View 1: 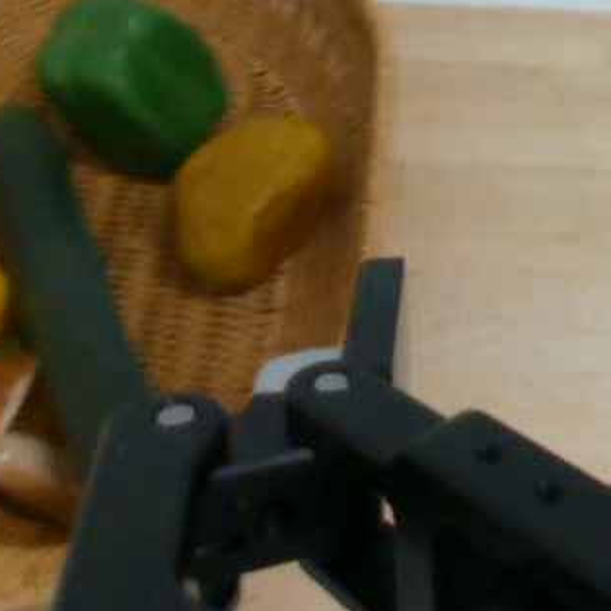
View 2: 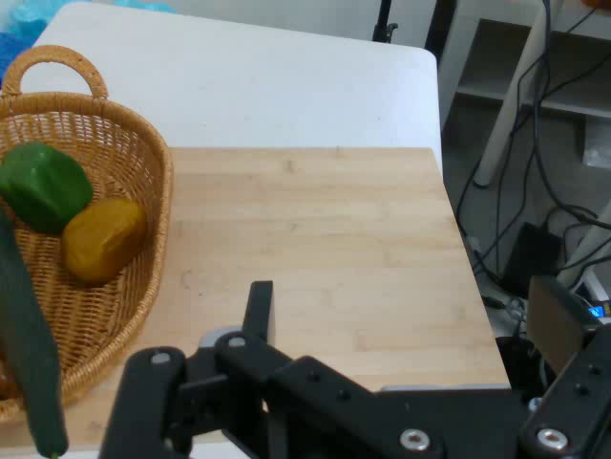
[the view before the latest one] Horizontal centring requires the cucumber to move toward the right.
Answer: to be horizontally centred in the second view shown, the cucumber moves right.
